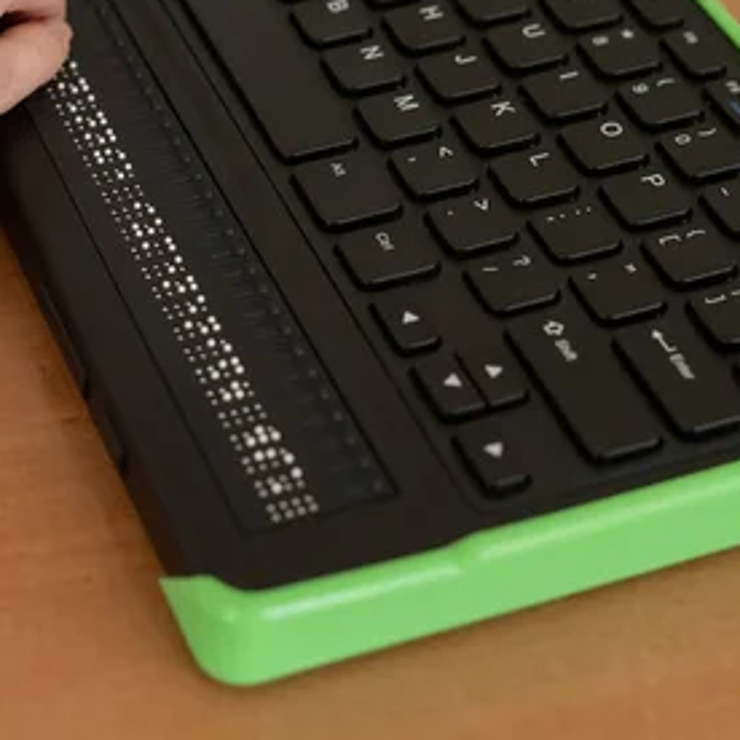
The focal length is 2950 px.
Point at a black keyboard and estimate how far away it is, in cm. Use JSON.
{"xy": [505, 119], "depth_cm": 75.5}
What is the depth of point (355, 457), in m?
0.677
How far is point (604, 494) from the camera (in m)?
0.671
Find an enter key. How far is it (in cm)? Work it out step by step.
Location: (685, 379)
Opposite edges: (631, 331), (735, 427)
Apparent size = √((735 − 631)² + (427 − 331)²) = 142 px
Physical size ≈ 3.3 cm
Depth = focal length × physical size / apparent size = 2950 × 3.3 / 142 = 68.6 cm
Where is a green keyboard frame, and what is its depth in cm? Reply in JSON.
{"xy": [607, 521], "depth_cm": 66.7}
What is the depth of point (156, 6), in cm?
79.6
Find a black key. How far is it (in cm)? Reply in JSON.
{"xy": [253, 44], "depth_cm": 78.2}
